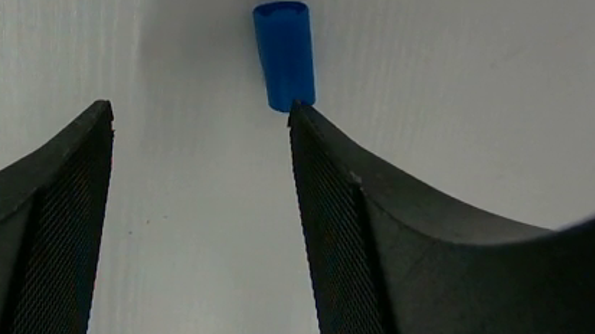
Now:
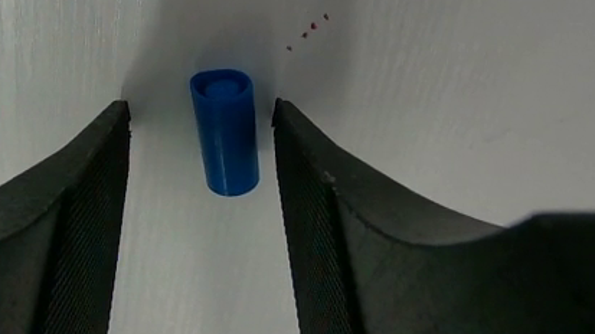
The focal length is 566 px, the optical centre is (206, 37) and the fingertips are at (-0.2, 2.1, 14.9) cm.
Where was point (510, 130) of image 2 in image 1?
[523, 47]
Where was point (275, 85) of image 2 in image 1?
[323, 14]
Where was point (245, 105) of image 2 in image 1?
[304, 26]
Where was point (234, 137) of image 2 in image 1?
[295, 57]
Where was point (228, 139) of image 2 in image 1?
[289, 59]
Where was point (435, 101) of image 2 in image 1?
[460, 22]
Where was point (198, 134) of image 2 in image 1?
[256, 60]
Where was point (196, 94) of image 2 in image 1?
[260, 17]
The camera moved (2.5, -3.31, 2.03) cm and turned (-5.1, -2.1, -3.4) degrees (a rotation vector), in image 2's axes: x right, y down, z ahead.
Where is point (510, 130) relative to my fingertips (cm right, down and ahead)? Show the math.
In image 1: (523, 47)
Lens distortion: small
Without the rotation = (523, 47) rotated by (5.1, 2.1, 3.4) degrees = (551, 16)
Disparity in y = 16 - 130 = -114 px
Pixels from centre = 16 - 37 = -21 px
Depth = (focal length × move down - pixels from centre × move ahead) / disparity = (566 × (-3.31) - (-21) × 2.03) / (-114) = (-1873.46 - (-42.63)) / (-114) = -1830.83 / (-114) = 16.1 cm
Right of the camera ≈ 8.8 cm
Down from the camera ≈ 2.7 cm
From the fingertips = (right, down, depth) - fingertips = (8.8, 2.7, 16.1) - (-0.2, 2.1, 14.9) = (9.0, 0.6, 1.2) cm
Is that point where the fingertips would close? no
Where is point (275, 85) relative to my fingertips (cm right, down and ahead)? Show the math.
In image 1: (323, 14)
Lens distortion: small
Without the rotation = (323, 14) rotated by (5.1, 2.1, 3.4) degrees = (348, -29)
Disparity in y = -29 - 85 = -114 px
Pixels from centre = -29 - 37 = -66 px
Depth = (focal length × move down - pixels from centre × move ahead) / disparity = (566 × (-3.31) - (-66) × 2.03) / (-114) = (-1873.46 - (-133.98)) / (-114) = -1739.48 / (-114) = 15.3 cm
Right of the camera = (x - centre x) × depth / focal length = (275 - 206) × 15.3 / 566 = 1.9 cm
Down from the camera = (y - centre y) × depth / focal length = (85 - 37) × 15.3 / 566 = 1.3 cm
From the fingertips = (right, down, depth) - fingertips = (1.9, 1.3, 15.3) - (-0.2, 2.1, 14.9) = (2.1, -0.8, 0.4) cm
Is that point where the fingertips would close? maybe
